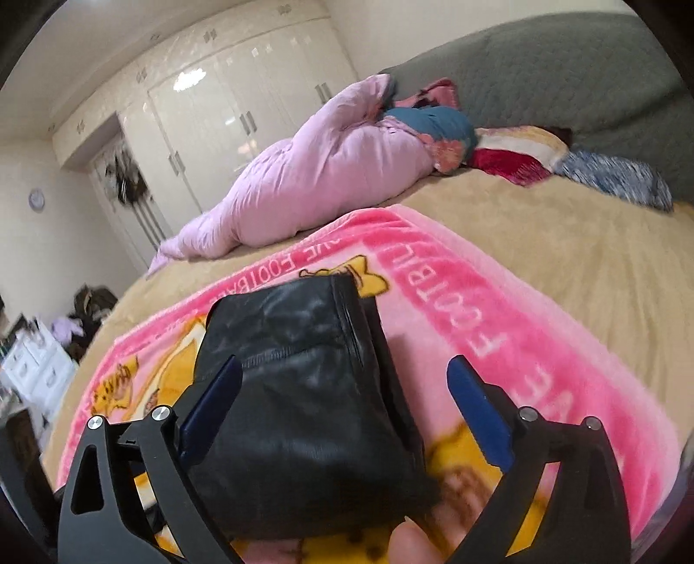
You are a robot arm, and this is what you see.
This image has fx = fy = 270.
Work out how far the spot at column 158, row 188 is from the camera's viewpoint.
80.6in.

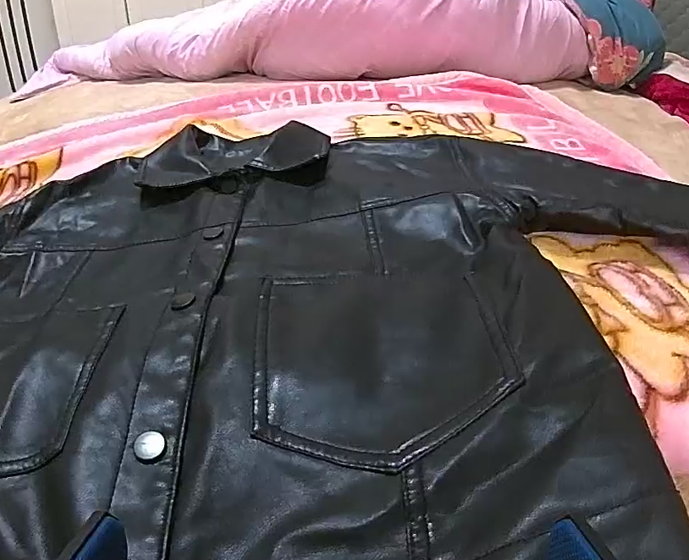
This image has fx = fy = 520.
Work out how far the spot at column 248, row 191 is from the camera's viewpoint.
18.5in.

